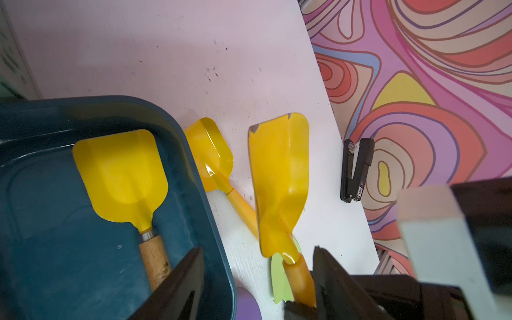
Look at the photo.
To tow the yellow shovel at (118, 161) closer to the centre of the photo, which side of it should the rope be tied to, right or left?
Right.
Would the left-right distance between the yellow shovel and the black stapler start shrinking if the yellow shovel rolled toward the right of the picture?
Yes.
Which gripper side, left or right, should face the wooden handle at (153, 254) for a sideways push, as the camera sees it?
Left.
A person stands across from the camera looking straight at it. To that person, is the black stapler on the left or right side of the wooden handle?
Left.
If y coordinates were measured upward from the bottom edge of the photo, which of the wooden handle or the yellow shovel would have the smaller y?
The wooden handle.
